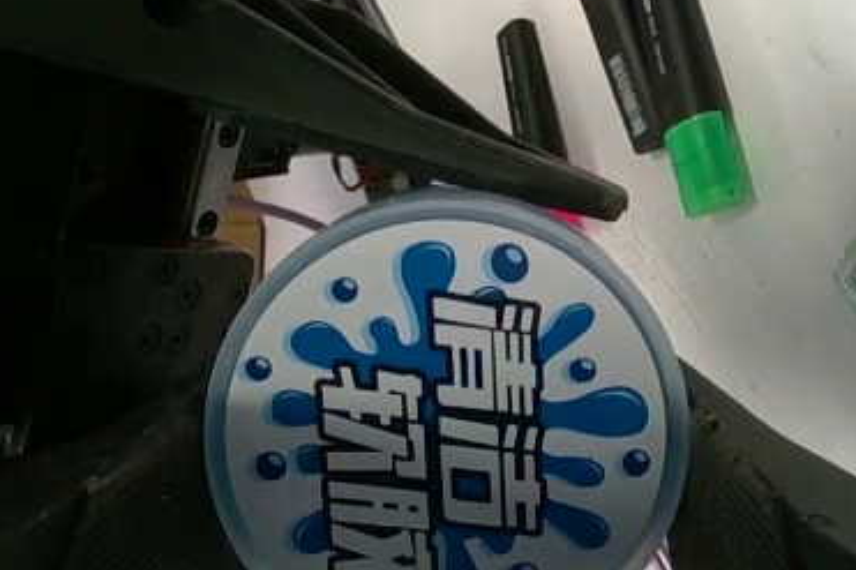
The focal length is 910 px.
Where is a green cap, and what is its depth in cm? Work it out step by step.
Position in the image: (707, 155)
Opposite edges: (695, 115), (721, 208)
Size in the image = √((721 - 695)² + (208 - 115)²) = 97 px
True size ≈ 3.4 cm
Distance from the camera = focal length × true size / size in the image = 910 × 3.4 / 97 = 31.9 cm
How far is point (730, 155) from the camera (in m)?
0.315
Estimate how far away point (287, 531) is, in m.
0.119
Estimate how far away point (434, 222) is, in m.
0.115
